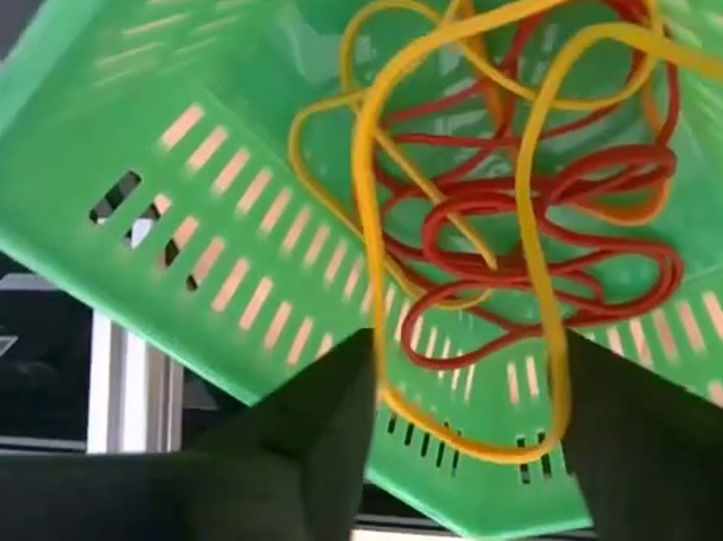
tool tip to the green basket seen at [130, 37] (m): 0.08
